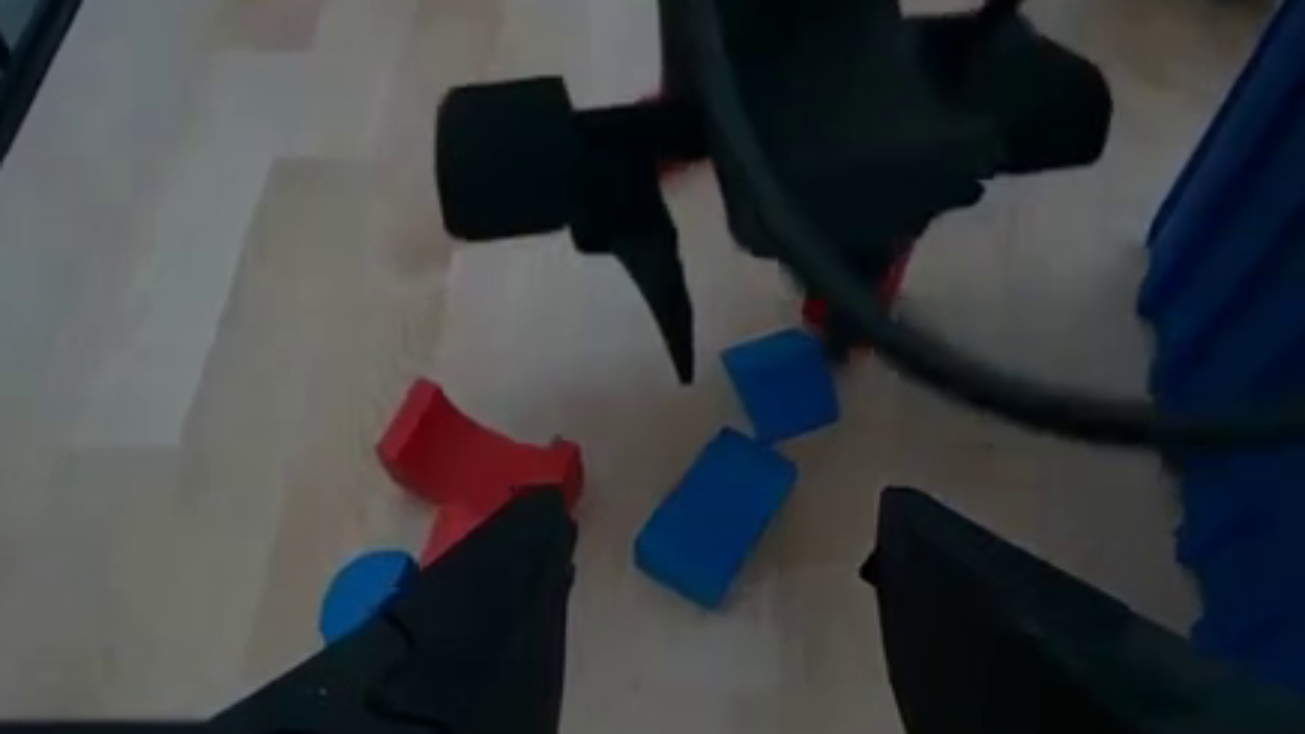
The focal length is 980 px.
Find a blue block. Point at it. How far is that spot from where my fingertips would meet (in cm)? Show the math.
Where the fingertips would meet: pixel (709, 528), depth ≈ 10.9 cm
Blue block: pixel (713, 513), depth ≈ 31.8 cm
Ahead = object depth - fingertip depth = 31.8 - 10.9 = 20.9 cm
Right of the fingertips ≈ 2.2 cm
Down from the fingertips ≈ 3.1 cm
Distance = sqrt(ahead^2 + right^2 + down^2) = sqrt(20.9^2 + 2.2^2 + 3.1^2) = 21.2 cm
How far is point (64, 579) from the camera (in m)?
0.33
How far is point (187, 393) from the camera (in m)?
0.36
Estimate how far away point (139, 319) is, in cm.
37.5
